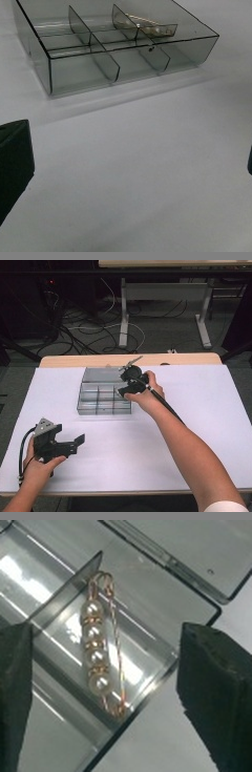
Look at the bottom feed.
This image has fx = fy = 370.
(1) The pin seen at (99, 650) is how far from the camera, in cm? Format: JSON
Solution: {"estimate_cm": 18.3}
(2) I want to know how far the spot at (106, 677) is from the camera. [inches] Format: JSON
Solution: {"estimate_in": 7.1}
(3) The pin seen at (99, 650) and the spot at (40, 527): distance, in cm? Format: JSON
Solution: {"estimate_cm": 8.1}
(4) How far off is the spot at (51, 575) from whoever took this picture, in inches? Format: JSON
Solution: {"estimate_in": 7.7}
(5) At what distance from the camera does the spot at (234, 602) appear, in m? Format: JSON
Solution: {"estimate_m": 0.214}
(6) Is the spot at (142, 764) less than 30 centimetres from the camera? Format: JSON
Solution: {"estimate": true}
